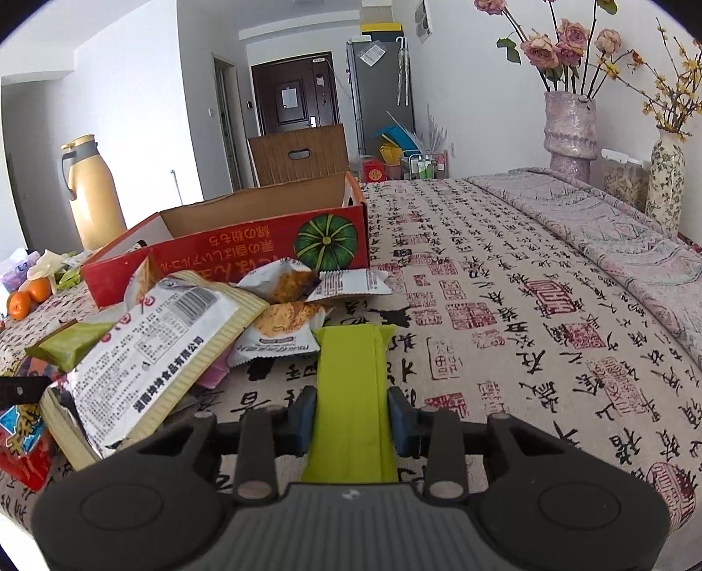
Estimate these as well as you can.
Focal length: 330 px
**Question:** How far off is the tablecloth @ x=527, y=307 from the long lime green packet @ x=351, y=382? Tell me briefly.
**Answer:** approx 0.168 m

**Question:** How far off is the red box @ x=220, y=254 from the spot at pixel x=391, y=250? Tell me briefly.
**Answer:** approx 0.181 m

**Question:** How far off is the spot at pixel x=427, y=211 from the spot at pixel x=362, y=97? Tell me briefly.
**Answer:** approx 2.736 m

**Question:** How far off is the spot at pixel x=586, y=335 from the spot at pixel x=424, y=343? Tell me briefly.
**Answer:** approx 0.125 m

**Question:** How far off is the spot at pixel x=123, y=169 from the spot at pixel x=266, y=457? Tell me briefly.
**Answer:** approx 3.377 m

